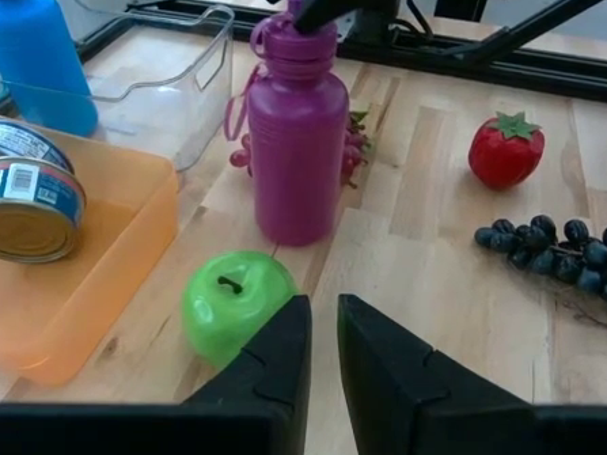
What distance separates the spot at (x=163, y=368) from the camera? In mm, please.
Around 307mm
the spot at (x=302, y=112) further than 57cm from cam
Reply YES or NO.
NO
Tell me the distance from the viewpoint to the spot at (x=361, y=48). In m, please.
Around 0.609m
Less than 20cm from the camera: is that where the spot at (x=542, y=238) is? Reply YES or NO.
NO
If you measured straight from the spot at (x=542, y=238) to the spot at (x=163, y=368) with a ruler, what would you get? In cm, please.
Around 31.1cm
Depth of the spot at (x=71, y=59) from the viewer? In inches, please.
Around 17.0in
